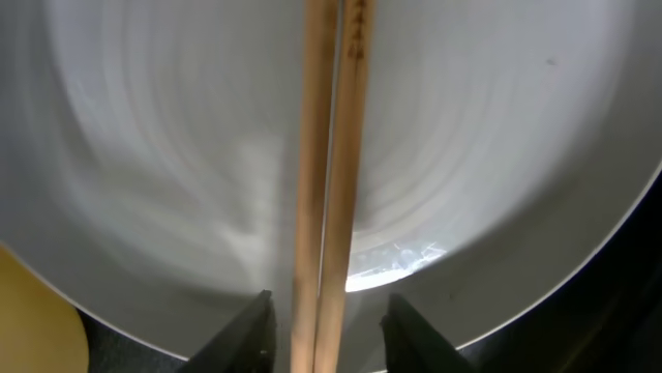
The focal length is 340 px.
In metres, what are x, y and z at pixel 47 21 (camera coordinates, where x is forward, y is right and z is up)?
(0.088, -0.074, 0.043)

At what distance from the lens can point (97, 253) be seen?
10.7 cm

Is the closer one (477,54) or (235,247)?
(477,54)

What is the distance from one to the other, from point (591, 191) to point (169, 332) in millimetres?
135

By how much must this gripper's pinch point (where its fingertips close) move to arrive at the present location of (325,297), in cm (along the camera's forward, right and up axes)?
(0.9, -0.1, 0.0)

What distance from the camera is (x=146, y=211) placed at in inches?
4.31

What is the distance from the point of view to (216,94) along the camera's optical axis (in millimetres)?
97

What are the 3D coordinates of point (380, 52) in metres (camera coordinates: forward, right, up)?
(0.093, 0.014, 0.037)

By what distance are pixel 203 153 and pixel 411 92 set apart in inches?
2.55

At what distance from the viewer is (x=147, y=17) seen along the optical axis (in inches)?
3.52

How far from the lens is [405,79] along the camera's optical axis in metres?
0.096

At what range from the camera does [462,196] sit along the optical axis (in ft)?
0.357

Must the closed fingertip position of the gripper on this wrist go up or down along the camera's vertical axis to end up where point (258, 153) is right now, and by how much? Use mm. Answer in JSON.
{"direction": "up", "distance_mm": 45}

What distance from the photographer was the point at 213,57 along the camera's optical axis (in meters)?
0.093

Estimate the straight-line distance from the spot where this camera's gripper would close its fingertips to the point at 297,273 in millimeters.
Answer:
15

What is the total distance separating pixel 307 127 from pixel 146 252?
0.233ft

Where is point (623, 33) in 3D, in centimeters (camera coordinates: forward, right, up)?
(8.5, 7.6, 3.9)

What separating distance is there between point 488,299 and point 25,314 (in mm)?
140

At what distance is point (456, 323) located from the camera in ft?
0.355

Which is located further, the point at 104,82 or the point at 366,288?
the point at 366,288

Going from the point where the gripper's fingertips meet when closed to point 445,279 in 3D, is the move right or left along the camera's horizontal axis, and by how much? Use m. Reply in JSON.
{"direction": "right", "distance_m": 0.040}

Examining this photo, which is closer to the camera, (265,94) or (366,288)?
(265,94)

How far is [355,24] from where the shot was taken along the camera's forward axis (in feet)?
0.279

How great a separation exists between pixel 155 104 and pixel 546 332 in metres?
0.156
